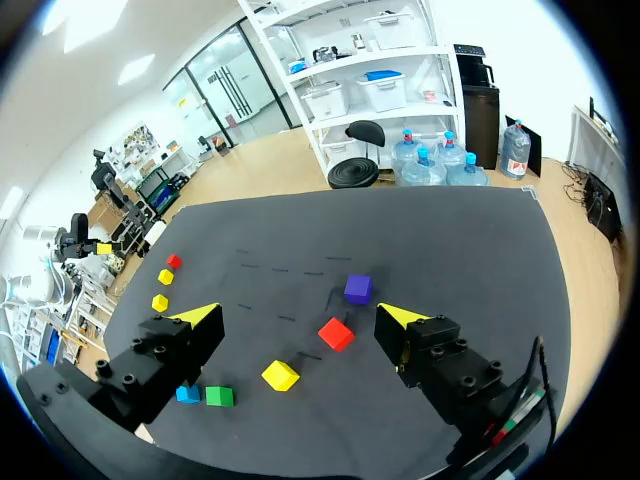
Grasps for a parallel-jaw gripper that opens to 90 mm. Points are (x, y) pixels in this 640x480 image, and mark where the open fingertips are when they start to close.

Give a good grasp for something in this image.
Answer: [[324, 350], [353, 323]]

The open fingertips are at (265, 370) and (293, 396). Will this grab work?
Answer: Yes

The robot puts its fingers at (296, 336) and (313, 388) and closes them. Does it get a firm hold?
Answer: No

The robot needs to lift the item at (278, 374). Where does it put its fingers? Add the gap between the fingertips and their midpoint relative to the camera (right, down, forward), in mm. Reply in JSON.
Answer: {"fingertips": [[277, 352], [296, 402]], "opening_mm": 79, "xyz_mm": [-26, 190, 232]}

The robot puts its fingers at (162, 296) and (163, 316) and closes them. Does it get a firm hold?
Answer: Yes

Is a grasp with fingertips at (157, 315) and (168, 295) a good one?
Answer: Yes

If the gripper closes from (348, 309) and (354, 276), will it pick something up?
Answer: Yes

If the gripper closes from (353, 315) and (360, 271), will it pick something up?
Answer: Yes

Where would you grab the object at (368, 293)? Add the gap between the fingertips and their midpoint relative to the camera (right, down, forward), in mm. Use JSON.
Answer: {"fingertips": [[342, 291], [379, 294]], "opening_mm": 53, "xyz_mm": [76, 83, 279]}

